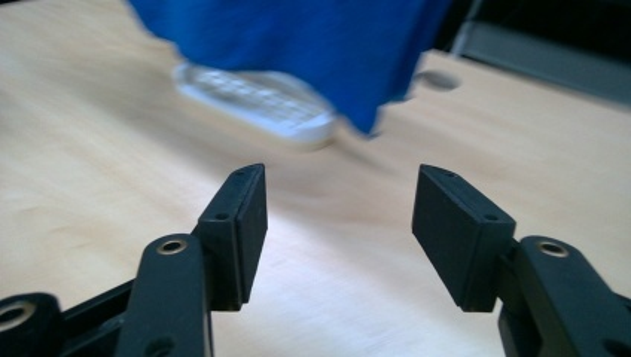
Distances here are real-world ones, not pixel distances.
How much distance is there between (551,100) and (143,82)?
469 millimetres

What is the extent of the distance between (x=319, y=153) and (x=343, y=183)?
0.038 m

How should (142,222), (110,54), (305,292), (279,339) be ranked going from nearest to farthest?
(279,339) → (305,292) → (142,222) → (110,54)

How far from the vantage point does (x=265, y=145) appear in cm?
27.8

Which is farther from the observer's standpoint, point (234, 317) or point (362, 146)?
point (362, 146)

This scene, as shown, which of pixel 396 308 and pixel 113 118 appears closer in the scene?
pixel 396 308

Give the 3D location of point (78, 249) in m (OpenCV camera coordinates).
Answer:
(-0.142, 0.042, 0.192)

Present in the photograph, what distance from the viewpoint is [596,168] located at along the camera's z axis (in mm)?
302

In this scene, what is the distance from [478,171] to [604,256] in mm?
103

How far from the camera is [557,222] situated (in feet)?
0.811

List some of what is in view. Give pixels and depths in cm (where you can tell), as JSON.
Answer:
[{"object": "cloth", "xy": [298, 45]}, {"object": "pale ribbed container", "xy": [261, 104], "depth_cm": 30.0}]

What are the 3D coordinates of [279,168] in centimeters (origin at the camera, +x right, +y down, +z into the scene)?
(-2.8, -0.8, 25.9)

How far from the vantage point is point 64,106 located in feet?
0.954

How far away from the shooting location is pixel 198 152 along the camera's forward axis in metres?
0.263

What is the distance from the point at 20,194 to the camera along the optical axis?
0.217 m

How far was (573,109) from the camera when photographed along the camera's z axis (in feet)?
1.249

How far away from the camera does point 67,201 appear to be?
0.216 metres

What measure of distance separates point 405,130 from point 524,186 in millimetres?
113
